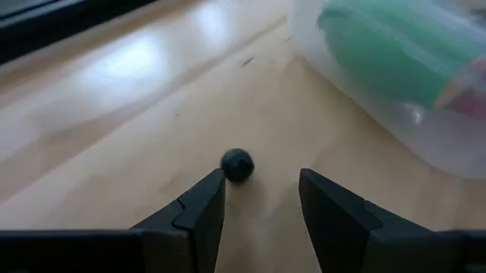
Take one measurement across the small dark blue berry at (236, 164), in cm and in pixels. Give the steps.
Real size ≈ 1.8 cm
Endpoints: (228, 150), (245, 180)
Apparent size = √((245 − 228)² + (180 − 150)²) = 34 px
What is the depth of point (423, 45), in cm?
10.5
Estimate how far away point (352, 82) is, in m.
0.152
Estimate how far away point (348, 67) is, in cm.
14.5
